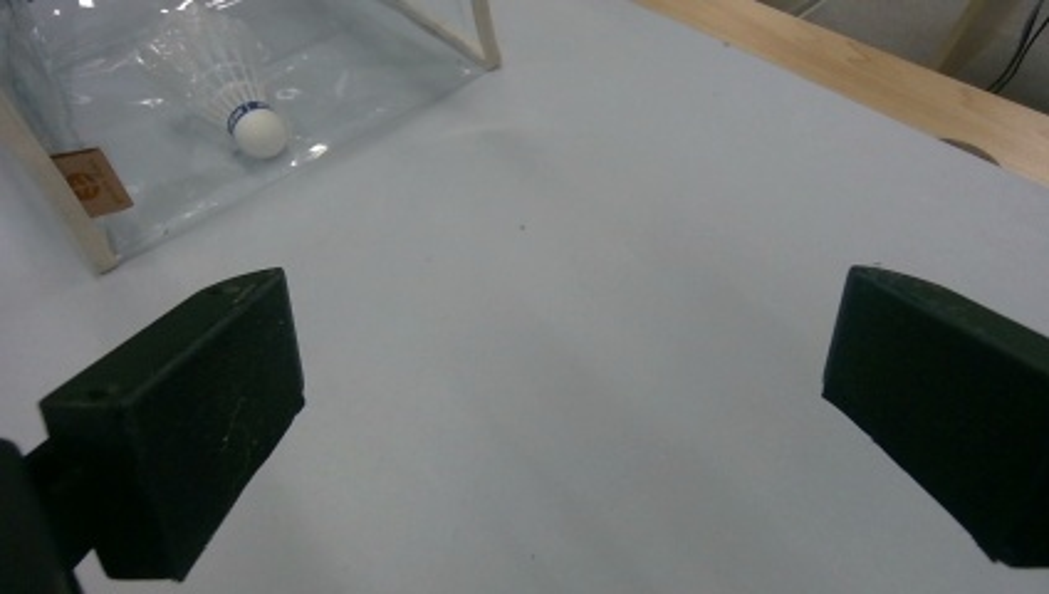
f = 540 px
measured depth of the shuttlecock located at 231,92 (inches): 12.5
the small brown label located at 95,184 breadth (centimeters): 1.7
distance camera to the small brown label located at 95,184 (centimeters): 23.1
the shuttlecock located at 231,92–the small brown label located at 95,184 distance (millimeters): 115
